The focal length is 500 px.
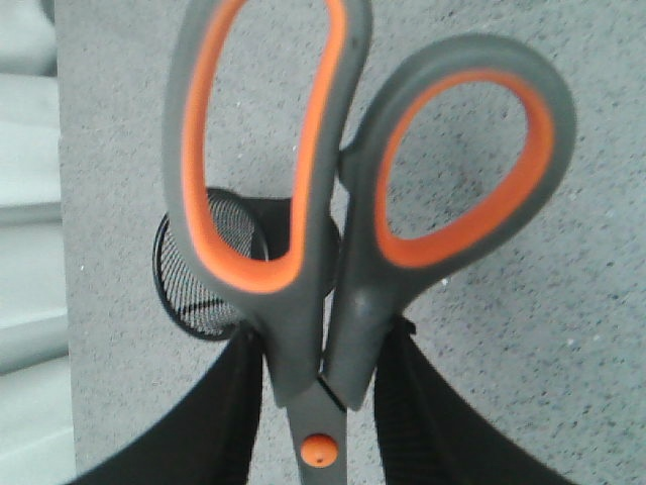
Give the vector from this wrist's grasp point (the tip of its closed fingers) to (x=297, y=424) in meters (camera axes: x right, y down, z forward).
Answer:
(-0.006, 0.019, 0.012)

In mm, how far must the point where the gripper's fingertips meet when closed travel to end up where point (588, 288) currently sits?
219

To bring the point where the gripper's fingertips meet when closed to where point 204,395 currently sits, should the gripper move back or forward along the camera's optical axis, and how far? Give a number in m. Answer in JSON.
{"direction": "back", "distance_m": 0.034}

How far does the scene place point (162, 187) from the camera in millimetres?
440

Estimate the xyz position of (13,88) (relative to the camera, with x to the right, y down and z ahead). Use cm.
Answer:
(-29.5, -12.7, 47.8)

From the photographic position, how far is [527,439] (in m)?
0.295

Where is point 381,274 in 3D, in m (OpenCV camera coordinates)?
(0.012, 0.011, 0.107)

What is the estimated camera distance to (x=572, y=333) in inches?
11.13

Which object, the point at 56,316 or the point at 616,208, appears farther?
the point at 56,316

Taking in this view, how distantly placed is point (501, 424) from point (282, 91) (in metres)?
0.271

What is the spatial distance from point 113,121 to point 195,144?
1.372ft

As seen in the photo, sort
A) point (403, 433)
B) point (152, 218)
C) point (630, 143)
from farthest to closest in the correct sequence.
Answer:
point (152, 218), point (630, 143), point (403, 433)

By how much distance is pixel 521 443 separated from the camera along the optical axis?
296 mm

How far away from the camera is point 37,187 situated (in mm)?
497

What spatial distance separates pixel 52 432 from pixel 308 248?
0.496m

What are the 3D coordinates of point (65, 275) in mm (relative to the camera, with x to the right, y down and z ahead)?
(-261, 53, 506)

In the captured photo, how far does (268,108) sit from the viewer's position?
38.3 cm

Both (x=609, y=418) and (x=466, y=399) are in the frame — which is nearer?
(x=609, y=418)

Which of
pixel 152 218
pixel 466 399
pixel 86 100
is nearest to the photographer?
pixel 466 399

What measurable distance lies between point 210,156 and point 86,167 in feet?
0.514

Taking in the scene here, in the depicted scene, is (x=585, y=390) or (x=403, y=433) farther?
(x=585, y=390)

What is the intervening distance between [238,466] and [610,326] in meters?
0.259

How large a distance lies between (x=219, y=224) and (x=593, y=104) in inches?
8.70

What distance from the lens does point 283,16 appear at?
1.236ft

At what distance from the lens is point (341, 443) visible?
131mm

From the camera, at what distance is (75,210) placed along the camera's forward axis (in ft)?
1.630

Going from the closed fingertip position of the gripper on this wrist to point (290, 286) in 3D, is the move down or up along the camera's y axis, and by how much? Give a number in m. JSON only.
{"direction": "up", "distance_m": 0.019}
